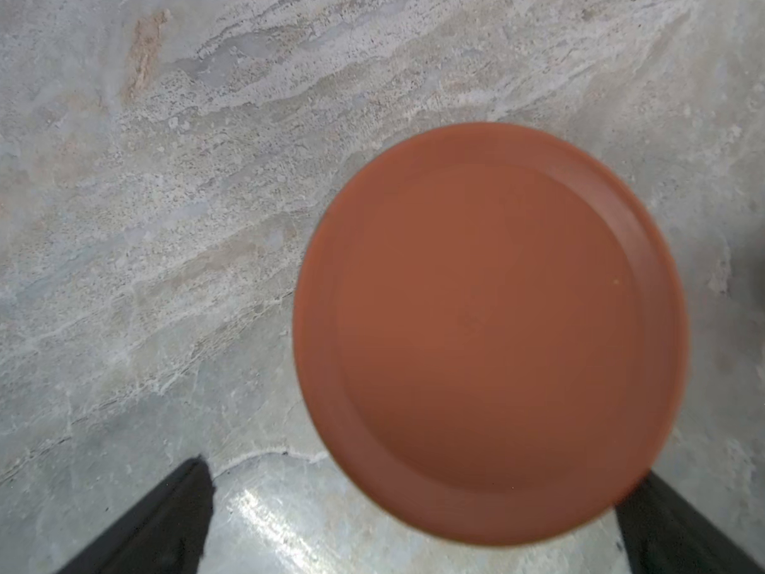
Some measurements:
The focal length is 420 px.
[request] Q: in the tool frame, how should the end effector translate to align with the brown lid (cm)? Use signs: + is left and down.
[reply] (-1.5, -3.3)
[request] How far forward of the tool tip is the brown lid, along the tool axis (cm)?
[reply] 1.1
